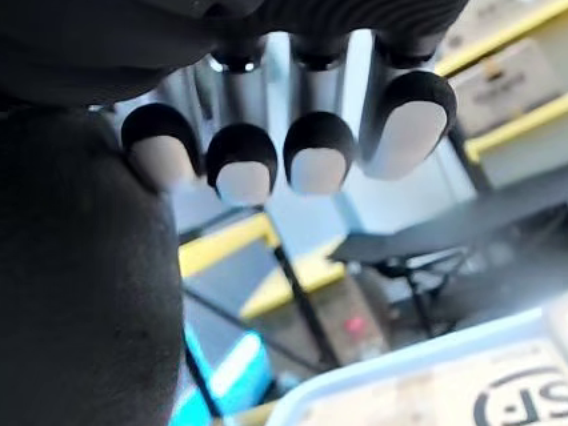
### camera to the spot at (x=179, y=269) distance pls
About 9.7 cm.

### The spot at (x=155, y=425) is how far from the spot at (x=179, y=269)?
About 3.3 cm.

### More than 3 cm between the camera and the spot at (x=84, y=159)? True or false?
True.

### Give an estimate of the distance between the spot at (x=143, y=92) and the spot at (x=66, y=269).
About 3.4 cm.

